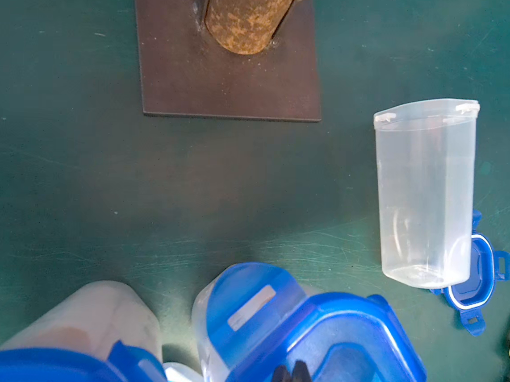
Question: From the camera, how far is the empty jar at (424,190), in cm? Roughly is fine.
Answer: about 22 centimetres

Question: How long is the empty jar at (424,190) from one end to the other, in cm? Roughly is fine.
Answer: about 13 centimetres

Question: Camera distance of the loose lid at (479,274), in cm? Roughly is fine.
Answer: about 34 centimetres

